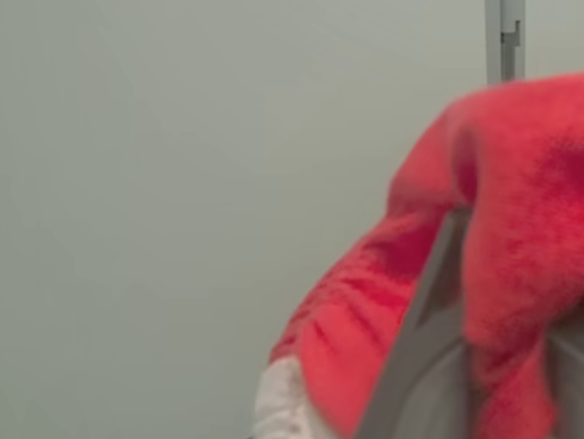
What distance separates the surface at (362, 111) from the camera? about 0.809 m
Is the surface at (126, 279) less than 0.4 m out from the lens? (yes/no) no
